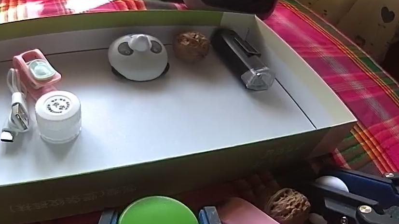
Is the white round gadget near column 137, row 55 small enough across to fit a 3 inches opening? Format: JSON -> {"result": true}
What's the 3D distance the black torch near column 242, row 58 to the white round gadget near column 137, row 55? [inches] Format: JSON -> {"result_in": 3.4}
Along the viewing direction, how far away is the black torch near column 242, row 58? [inches] Format: JSON -> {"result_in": 9.0}
